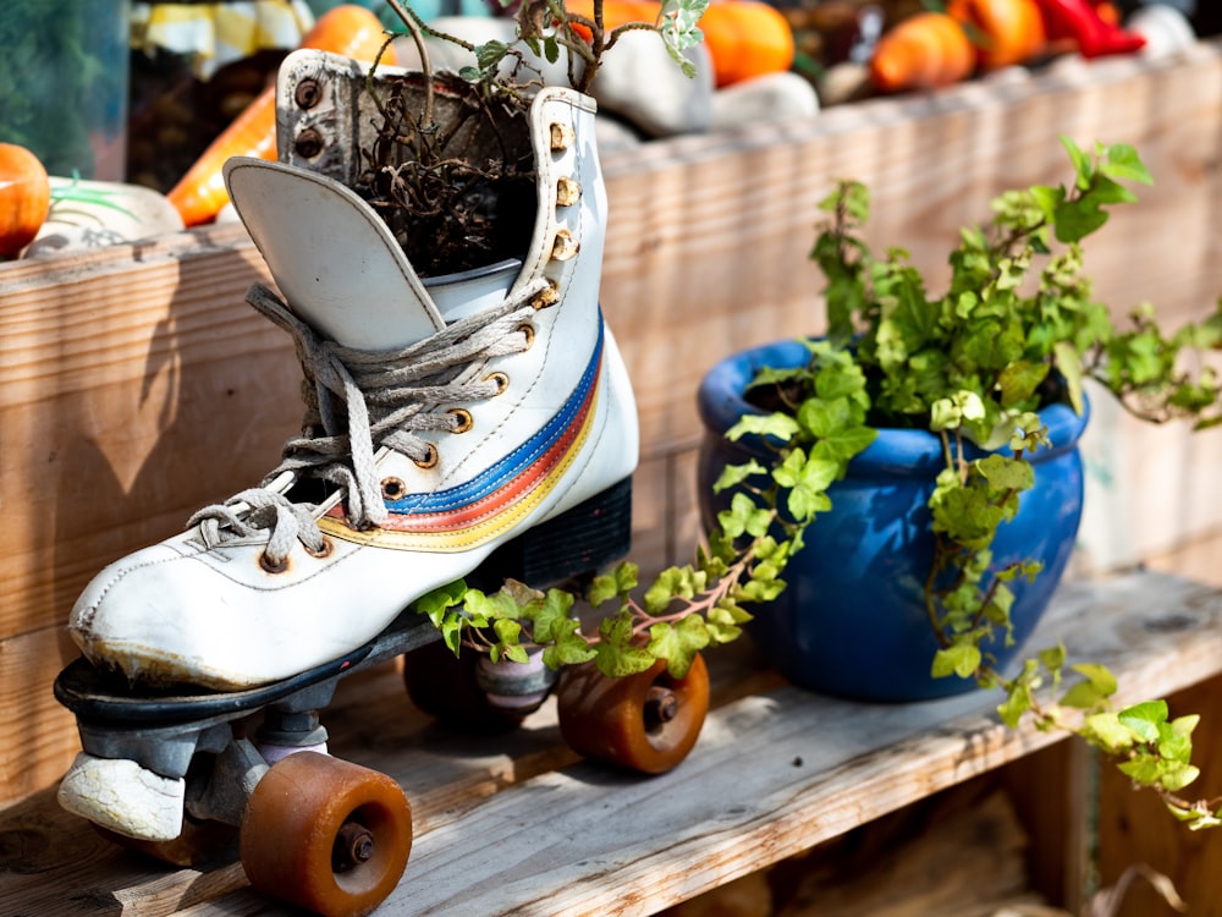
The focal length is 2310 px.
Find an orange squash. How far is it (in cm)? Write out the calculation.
Location: (921, 54)
Edges: (870, 69), (970, 42)
Size in the image = sqrt((970 - 870)**2 + (69 - 42)**2) = 104 px
True size ~ 6.4 cm
Distance = focal length * true size / size in the image = 2310 * 6.4 / 104 = 142.2 cm
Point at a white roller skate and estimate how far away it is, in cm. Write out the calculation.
Location: (362, 475)
Edges: (111, 829), (588, 102)
Size in the image = sqrt((588 - 111)**2 + (829 - 102)**2) = 870 px
True size ~ 34.8 cm
Distance = focal length * true size / size in the image = 2310 * 34.8 / 870 = 92.4 cm
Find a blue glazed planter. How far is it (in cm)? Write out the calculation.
Location: (885, 547)
Edges: (702, 495), (1050, 594)
Size in the image = sqrt((1050 - 702)**2 + (594 - 495)**2) = 362 px
True size ~ 16.7 cm
Distance = focal length * true size / size in the image = 2310 * 16.7 / 362 = 106.6 cm
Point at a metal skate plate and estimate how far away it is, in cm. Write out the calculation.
Location: (219, 704)
Edges: (69, 708), (439, 635)
Size in the image = sqrt((439 - 69)**2 + (708 - 635)**2) = 377 px
True size ~ 14.3 cm
Distance = focal length * true size / size in the image = 2310 * 14.3 / 377 = 87.6 cm
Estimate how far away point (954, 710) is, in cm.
110.1
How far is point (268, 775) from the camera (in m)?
0.895
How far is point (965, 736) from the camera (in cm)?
107.2
